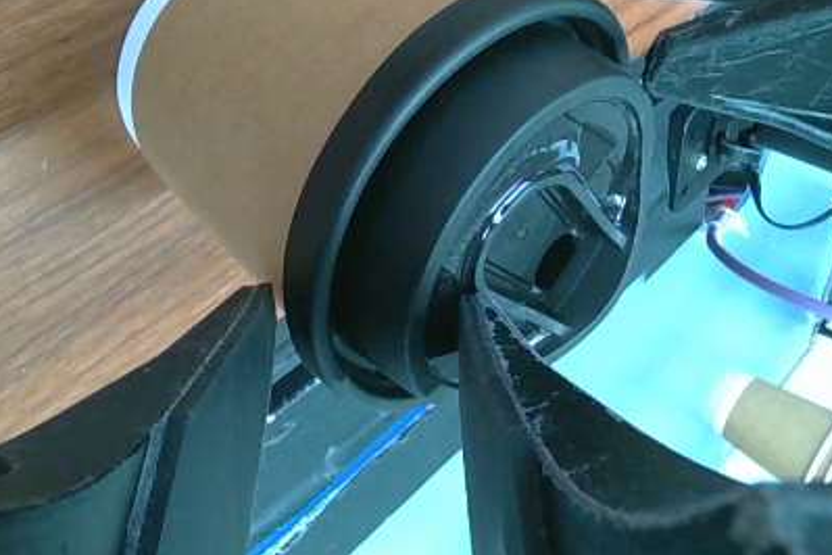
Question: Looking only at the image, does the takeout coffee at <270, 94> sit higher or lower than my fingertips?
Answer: higher

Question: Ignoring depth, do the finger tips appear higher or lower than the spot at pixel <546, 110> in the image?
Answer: lower

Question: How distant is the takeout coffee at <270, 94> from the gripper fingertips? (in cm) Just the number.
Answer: 4.0

